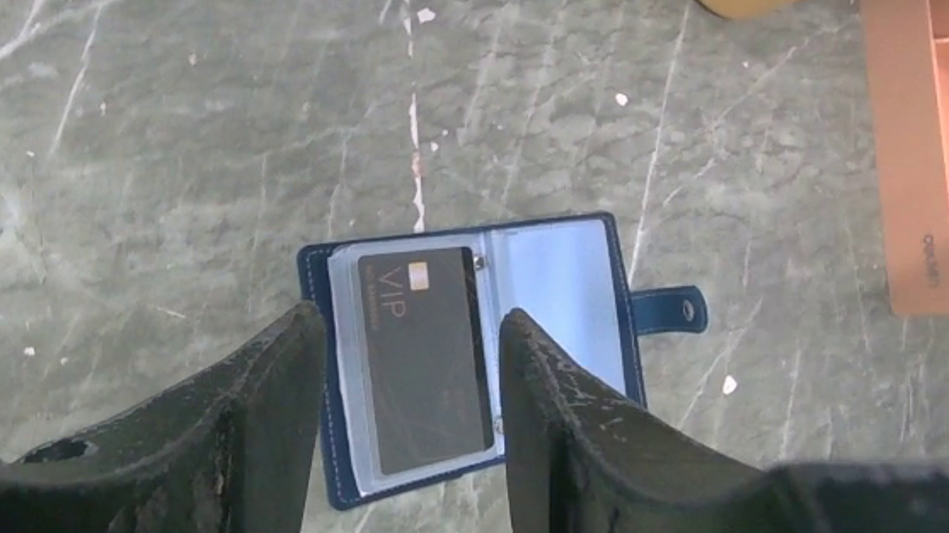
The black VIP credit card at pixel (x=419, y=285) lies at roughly 0.30 m from the camera.
